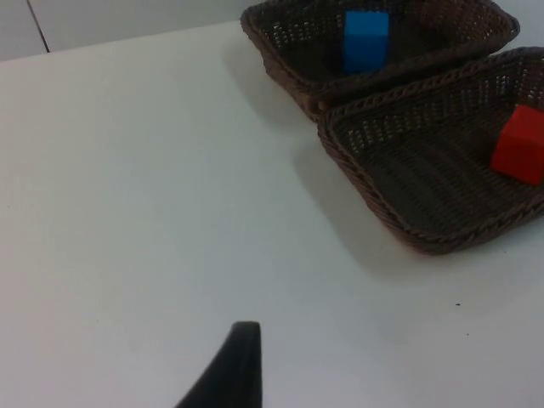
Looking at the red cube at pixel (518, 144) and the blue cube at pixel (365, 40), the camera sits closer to the red cube.
